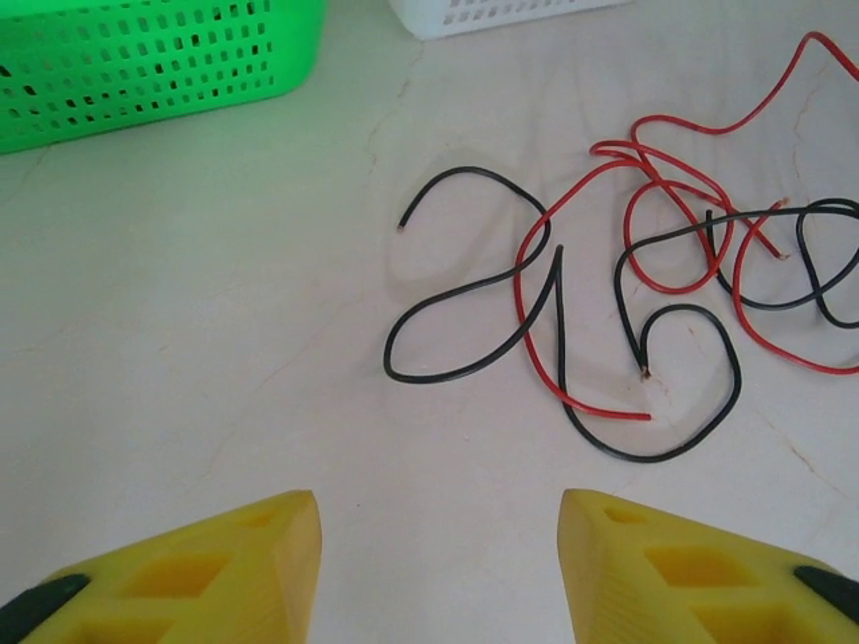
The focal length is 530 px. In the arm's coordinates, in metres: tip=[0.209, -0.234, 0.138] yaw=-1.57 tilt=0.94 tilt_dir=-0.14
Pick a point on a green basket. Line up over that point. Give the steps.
Green basket: at (85, 67)
Going straight down, the gripper lands at: (380, 559)
Offset right in the picture ≈ -0.131 m
Offset up in the picture ≈ 0.178 m
Picture right, in the arm's axes = (cos(yaw), sin(yaw)) = (cos(-1.57), sin(-1.57)) = (0.001, -1.000)
Picture up, in the arm's axes = (-sin(yaw), cos(yaw)) = (1.000, 0.001)
Move = offset right × picture right + offset up × picture up = -0.131 × (0.001, -1.000) + 0.178 × (1.000, 0.001) = (0.178, 0.131) m
New position = tip + move = (0.209, -0.234) + (0.178, 0.131) = (0.387, -0.103) m
Length of the move = √(0.178² + 0.131²) = 0.221 m
Lined up to begin with (within 0.02 m)? 0.221 ≥ 0.02, so no
